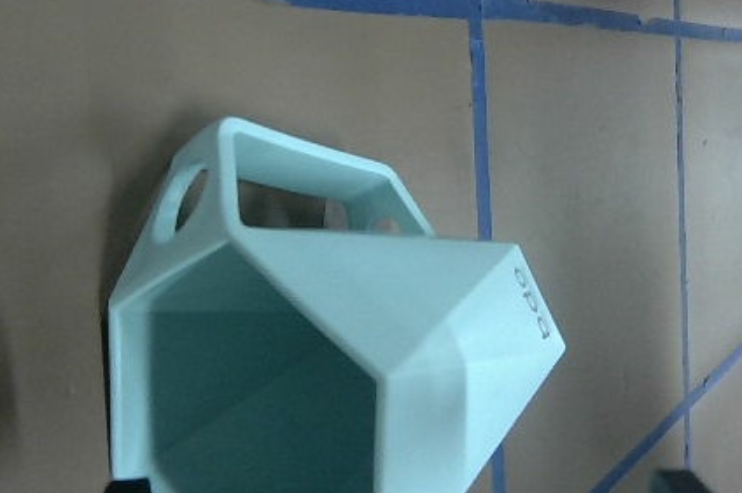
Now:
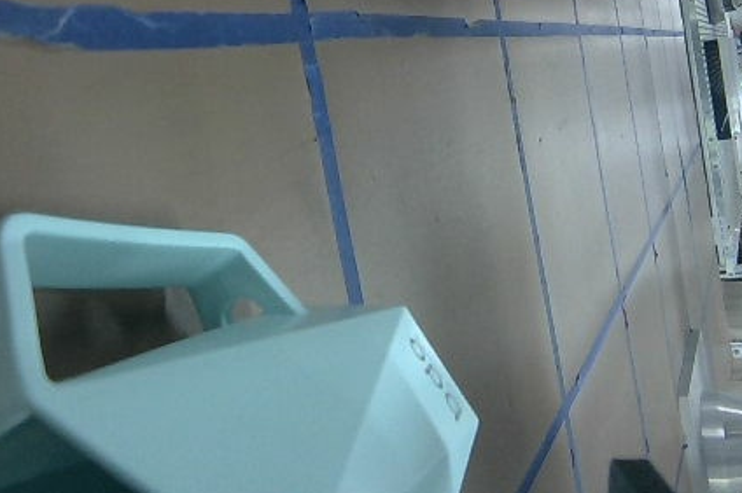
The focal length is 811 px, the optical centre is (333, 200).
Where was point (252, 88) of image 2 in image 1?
[421, 52]
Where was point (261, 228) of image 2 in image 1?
[411, 170]
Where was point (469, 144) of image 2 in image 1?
[624, 133]
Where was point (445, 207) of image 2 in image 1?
[587, 187]
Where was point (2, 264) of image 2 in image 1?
[218, 148]
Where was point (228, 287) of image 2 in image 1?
[375, 206]
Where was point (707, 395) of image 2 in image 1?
out of view
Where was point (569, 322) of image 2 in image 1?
[706, 325]
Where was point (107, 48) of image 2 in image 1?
[309, 5]
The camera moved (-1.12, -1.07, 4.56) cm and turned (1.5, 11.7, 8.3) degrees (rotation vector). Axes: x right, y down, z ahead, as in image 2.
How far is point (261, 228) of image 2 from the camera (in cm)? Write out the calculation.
Match in image 1: (411, 170)
Lens distortion: small
Without the rotation = (411, 170) rotated by (-1.5, -11.7, -8.3) degrees = (242, 192)
Shift in y = 192 - 228 = -36 px
Pixels from centre = 192 - 200 = -8 px
Depth = (focal length * move down - pixels from centre * move ahead) / shift = (811 * (-1.07) - (-8) * 4.56) / (-36) = (-867.77 - (-36.48)) / (-36) = -831.29 / (-36) = 23.1 cm
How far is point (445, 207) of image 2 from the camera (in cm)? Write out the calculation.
Match in image 1: (587, 187)
Lens distortion: small
Without the rotation = (587, 187) rotated by (-1.5, -11.7, -8.3) degrees = (411, 185)
Shift in x = 411 - 445 = -34 px
Pixels from centre = 411 - 333 = 78 px
Depth = (focal length * move right - pixels from centre * move ahead) / shift = (811 * (-1.12) - 78 * 4.56) / (-34) = (-908.32 - 355.68) / (-34) = -1264 / (-34) = 37.2 cm
